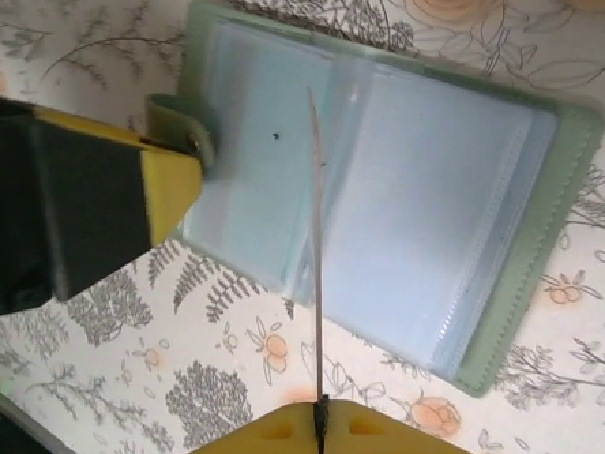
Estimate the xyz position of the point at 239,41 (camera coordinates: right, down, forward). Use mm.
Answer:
(-25, -73, 209)

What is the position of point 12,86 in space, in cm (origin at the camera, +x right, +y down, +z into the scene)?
(-15.8, -7.6, 29.0)

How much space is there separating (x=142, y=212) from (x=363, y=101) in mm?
86

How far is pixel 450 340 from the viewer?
0.18m

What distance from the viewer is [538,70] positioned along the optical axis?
0.16 meters

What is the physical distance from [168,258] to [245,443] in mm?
191

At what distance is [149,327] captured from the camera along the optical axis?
0.28 m

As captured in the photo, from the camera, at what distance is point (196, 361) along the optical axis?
0.26 m

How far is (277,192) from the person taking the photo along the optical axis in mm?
208

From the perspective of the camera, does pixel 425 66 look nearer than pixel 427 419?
Yes

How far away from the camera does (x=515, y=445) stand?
189mm

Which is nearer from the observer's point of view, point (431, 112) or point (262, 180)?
point (431, 112)

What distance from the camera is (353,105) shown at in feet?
0.61

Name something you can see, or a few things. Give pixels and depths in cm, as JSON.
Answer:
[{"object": "holder", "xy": [417, 213], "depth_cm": 18.2}, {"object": "thin credit card", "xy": [318, 271], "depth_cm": 20.1}]

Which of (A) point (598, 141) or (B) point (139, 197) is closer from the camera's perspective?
(A) point (598, 141)

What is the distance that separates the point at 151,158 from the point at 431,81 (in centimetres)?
9.7

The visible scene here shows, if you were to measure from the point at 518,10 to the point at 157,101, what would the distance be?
145mm

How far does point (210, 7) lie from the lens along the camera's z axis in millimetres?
215
